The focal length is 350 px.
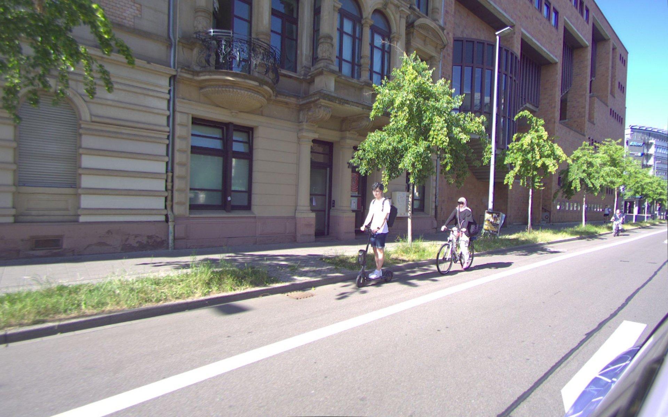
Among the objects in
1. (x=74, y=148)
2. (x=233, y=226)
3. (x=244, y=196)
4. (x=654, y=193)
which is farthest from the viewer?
(x=654, y=193)

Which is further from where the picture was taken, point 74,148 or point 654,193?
point 654,193

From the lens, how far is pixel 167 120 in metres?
9.11

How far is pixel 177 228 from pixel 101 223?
1.66 m

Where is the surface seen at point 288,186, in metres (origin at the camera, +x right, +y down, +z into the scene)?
(-1.33, -0.56, 11.20)

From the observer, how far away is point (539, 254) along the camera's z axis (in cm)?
1160

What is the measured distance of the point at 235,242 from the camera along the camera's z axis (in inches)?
395

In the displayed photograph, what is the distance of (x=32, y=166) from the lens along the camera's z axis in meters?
7.58

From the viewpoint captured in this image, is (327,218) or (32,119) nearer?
(32,119)

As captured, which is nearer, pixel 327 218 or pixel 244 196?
pixel 244 196

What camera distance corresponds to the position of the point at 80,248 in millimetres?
7745

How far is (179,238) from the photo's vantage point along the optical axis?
9055 mm

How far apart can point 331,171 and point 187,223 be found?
5657 mm

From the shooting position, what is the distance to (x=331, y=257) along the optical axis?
8.96 meters

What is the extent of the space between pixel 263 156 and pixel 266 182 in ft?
2.55

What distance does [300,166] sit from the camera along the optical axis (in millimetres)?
11454

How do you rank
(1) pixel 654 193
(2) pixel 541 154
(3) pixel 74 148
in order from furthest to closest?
(1) pixel 654 193
(2) pixel 541 154
(3) pixel 74 148

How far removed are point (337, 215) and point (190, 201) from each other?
5231 millimetres

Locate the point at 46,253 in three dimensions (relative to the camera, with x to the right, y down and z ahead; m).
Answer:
(-6.04, 1.01, 7.36)

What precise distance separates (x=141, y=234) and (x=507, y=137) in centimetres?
1816

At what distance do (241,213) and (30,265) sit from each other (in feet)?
16.0

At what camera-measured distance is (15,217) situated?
23.5 ft

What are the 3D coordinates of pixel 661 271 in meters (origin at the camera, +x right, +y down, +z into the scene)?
(8.32, 1.61, 8.66)
